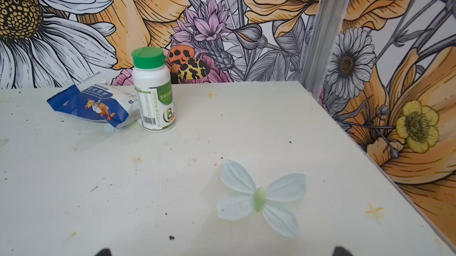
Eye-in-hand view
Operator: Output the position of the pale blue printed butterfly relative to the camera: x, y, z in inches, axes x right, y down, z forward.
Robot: (1.7, 2.7, 9.6)
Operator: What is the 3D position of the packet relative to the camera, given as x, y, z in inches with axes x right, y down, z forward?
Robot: (-7.6, -1.5, 12.7)
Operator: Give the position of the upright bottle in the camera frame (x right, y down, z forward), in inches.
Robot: (-3.6, -2.0, 11.4)
